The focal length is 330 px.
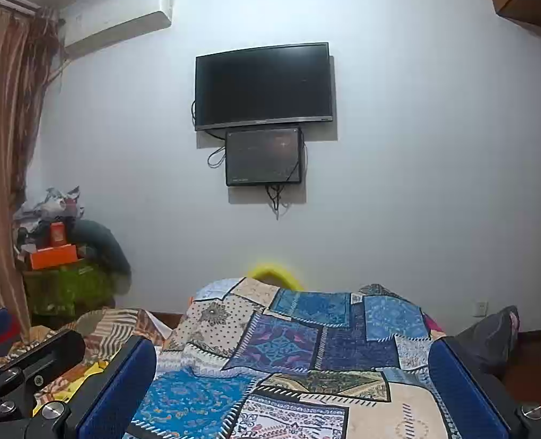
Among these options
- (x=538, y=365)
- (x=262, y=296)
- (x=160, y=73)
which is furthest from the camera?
(x=160, y=73)

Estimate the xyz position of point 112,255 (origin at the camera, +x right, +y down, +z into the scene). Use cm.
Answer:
(-94.2, 20.0, 180.7)

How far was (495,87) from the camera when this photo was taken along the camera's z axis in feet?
4.716

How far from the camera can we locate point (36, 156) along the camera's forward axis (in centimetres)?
199.9

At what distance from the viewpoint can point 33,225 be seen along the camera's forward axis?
1.663 metres

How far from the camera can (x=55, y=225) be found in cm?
151.6

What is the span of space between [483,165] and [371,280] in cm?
88.9

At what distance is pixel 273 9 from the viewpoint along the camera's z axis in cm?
164.7

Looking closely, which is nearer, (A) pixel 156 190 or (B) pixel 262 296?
(B) pixel 262 296

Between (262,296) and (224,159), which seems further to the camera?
(224,159)

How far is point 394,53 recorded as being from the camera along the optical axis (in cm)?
154.4

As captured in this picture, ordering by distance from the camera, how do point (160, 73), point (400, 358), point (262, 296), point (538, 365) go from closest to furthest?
point (400, 358) < point (262, 296) < point (538, 365) < point (160, 73)

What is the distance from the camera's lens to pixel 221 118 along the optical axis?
1688 millimetres

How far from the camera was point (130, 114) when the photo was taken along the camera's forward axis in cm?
186.9

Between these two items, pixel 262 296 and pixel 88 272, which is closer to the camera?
pixel 262 296

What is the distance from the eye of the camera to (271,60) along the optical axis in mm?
1613

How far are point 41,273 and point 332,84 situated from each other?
6.180 feet

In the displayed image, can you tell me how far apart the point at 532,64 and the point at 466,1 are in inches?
21.33

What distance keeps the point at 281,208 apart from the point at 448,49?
52.01 inches

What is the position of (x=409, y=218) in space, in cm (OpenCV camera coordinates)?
(72.0, -1.2, 161.7)

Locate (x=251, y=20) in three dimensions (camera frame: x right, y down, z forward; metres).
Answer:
(-0.121, -1.163, 1.676)

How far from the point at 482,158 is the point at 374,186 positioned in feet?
2.100

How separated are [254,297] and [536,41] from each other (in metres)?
2.209
